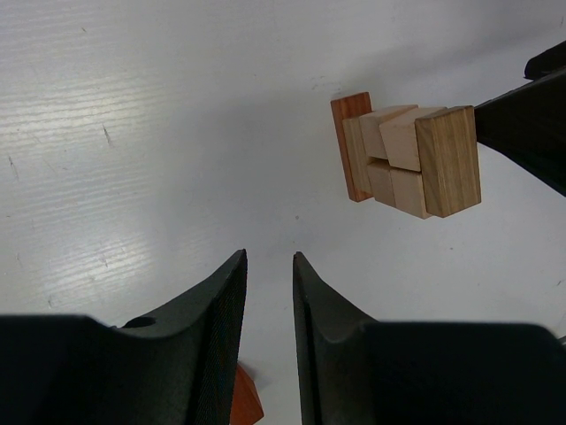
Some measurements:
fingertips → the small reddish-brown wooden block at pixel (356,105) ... 7 in
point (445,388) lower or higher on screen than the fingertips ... lower
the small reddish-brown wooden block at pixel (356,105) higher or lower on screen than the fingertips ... higher
